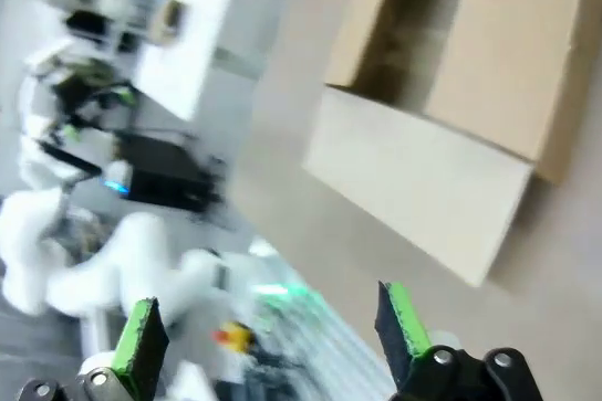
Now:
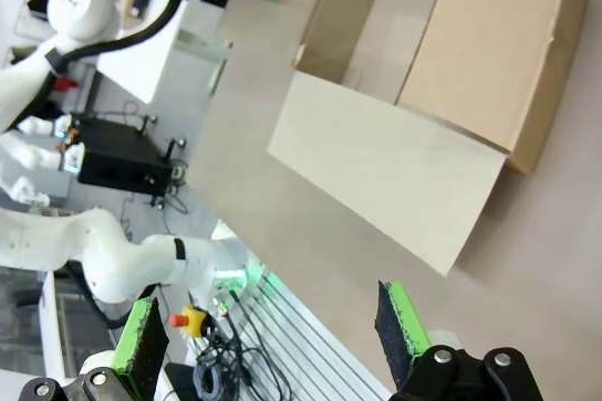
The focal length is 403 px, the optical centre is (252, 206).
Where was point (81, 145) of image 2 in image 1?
[122, 161]
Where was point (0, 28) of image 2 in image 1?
[37, 45]
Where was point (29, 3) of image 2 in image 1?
[67, 21]
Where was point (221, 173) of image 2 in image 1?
[259, 189]
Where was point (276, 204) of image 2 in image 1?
[312, 219]
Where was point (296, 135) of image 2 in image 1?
[329, 151]
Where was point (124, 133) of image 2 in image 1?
[164, 149]
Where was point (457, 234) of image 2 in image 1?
[485, 246]
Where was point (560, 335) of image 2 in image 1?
[588, 344]
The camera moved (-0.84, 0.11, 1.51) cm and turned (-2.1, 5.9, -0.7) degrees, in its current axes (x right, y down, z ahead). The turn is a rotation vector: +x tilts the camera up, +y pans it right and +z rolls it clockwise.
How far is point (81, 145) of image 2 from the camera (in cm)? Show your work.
In image 1: (122, 161)
Lens distortion: too large to triangulate
Estimated depth ≈ 243.1 cm
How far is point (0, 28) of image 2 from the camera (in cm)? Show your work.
In image 1: (37, 45)
Lens distortion: too large to triangulate
Estimated depth ≈ 392.2 cm
